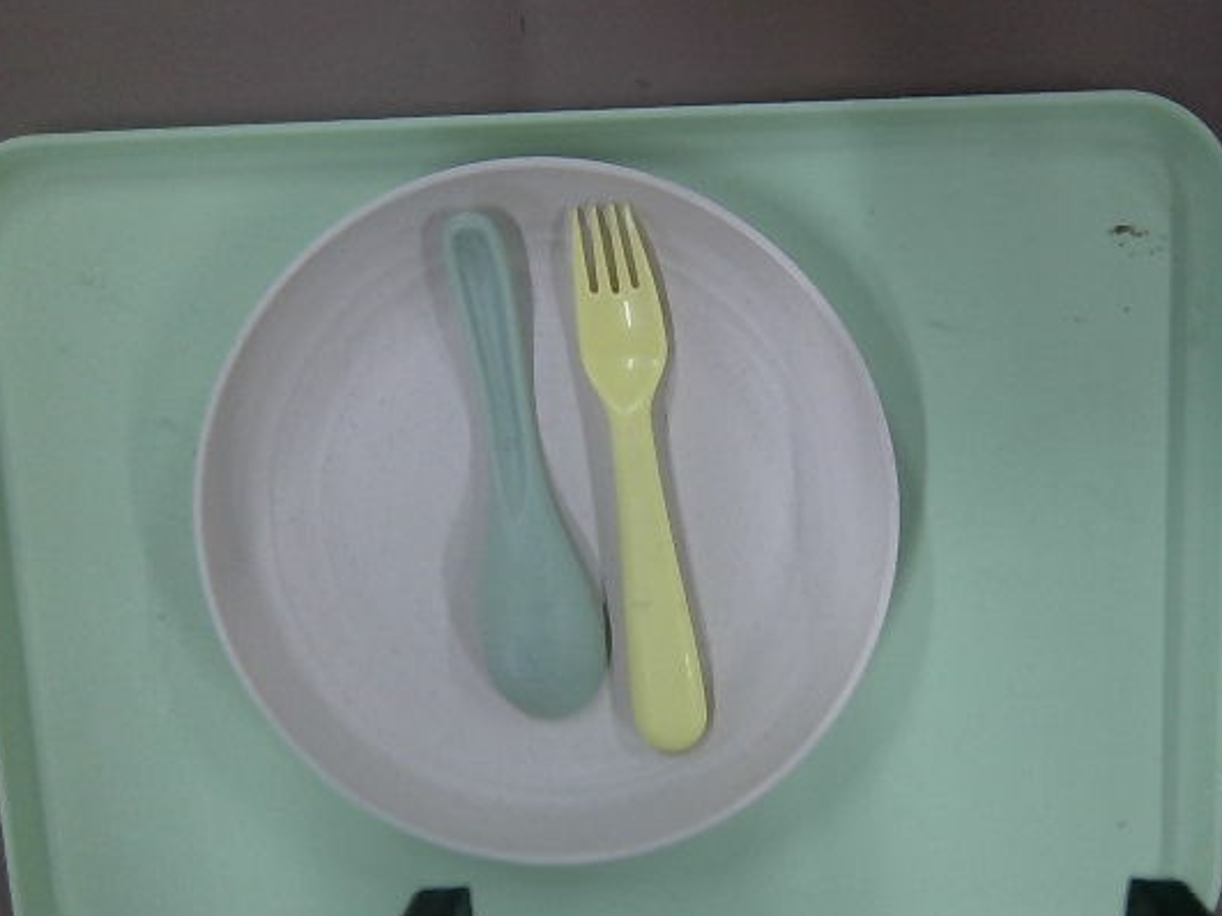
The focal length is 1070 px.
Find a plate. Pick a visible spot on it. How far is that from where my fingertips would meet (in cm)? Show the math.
Where the fingertips would meet: pixel (793, 912), depth ~ 16.0 cm
Plate: pixel (344, 484), depth ~ 31.7 cm
Forward = object depth - fingertip depth = 31.7 - 16.0 = 15.7 cm
Right of the fingertips ~ -12.1 cm
Down from the fingertips ~ -7.1 cm
Total distance = sqrt(forward**2 + right**2 + down**2) = sqrt(15.7**2 + (-12.1)**2 + (-7.1)**2) = 21.1 cm
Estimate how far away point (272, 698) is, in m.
0.307
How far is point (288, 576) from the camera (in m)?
0.315
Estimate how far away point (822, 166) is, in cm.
31.1
